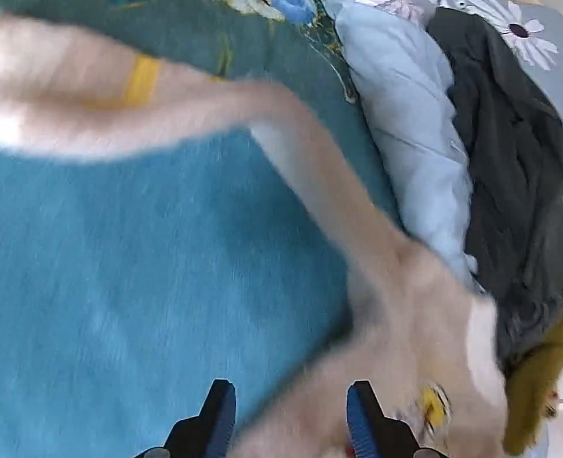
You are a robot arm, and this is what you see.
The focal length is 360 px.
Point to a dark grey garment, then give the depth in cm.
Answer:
x=513, y=165, 39.3 cm
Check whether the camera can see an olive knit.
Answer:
yes
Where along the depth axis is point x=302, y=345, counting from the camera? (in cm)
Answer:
around 22.3 cm
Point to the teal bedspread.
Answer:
x=48, y=323
